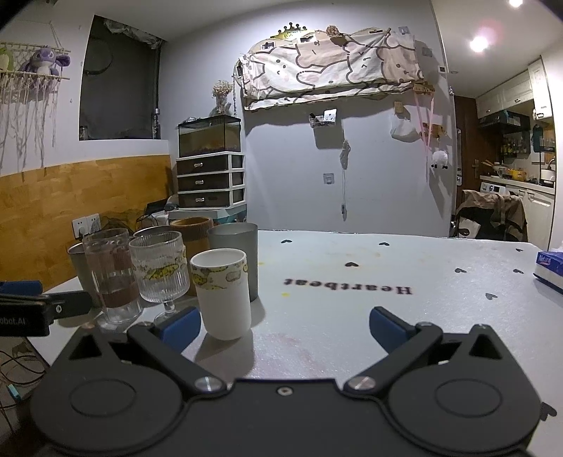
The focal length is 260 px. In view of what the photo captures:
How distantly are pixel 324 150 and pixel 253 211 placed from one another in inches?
20.52

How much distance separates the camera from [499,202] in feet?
3.276

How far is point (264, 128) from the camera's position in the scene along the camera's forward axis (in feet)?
4.313

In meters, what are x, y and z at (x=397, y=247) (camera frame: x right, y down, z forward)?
(0.269, 0.008, 0.599)

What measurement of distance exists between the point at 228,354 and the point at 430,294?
31.8 centimetres

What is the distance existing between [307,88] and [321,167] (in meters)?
0.423

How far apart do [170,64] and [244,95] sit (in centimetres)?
72.4

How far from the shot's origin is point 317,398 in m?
0.052

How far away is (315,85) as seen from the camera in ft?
3.704

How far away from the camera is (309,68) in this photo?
1.120m

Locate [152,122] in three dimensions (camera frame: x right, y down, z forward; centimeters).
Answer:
(-88.8, -80.4, 143.0)

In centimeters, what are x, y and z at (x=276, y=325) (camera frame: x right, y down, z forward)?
(-1.4, 10.6, 32.9)

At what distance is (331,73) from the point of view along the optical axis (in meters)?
1.092

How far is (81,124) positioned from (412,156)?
5.520 feet

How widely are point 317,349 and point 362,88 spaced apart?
123.2cm

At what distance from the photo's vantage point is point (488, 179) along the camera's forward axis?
2.297 meters

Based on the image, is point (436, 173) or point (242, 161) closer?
point (436, 173)

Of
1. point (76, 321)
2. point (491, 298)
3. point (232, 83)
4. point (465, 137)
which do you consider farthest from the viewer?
point (465, 137)

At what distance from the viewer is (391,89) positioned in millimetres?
1035

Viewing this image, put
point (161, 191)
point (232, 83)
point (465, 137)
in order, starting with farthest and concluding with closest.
point (465, 137) > point (161, 191) > point (232, 83)

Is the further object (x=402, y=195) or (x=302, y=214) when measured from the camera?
(x=302, y=214)

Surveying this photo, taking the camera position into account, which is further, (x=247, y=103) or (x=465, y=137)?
(x=465, y=137)

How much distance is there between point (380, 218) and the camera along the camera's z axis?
127.2 cm
